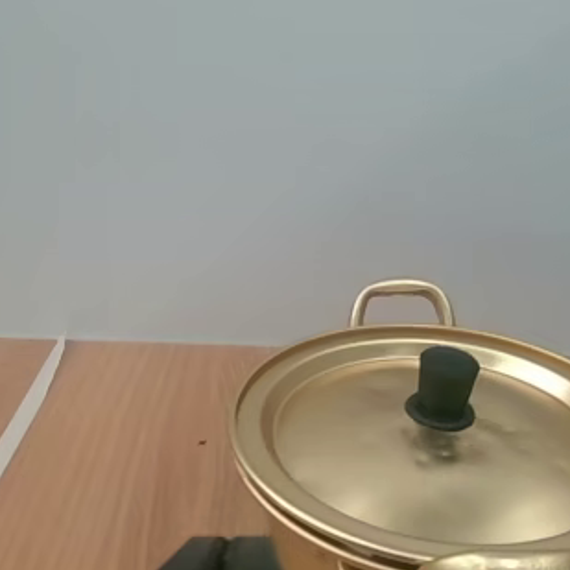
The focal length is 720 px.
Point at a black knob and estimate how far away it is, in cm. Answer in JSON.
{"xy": [449, 371], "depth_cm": 27.3}
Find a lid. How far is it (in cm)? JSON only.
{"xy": [362, 434], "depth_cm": 27.9}
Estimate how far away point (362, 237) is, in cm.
46.7
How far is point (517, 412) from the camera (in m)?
0.301
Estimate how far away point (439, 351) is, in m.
0.283
